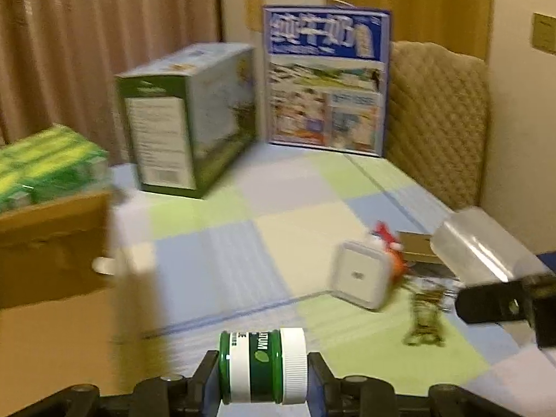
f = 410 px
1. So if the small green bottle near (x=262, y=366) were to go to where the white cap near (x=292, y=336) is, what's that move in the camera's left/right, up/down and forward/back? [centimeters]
Right 1.1cm; up 0.9cm; forward 0.7cm.
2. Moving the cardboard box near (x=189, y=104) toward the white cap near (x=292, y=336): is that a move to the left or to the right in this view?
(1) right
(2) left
1
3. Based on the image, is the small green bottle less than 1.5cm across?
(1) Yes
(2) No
2
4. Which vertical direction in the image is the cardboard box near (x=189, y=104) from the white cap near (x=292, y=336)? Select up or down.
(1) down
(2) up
2
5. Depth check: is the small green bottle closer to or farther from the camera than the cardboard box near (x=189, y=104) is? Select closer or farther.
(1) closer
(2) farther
1
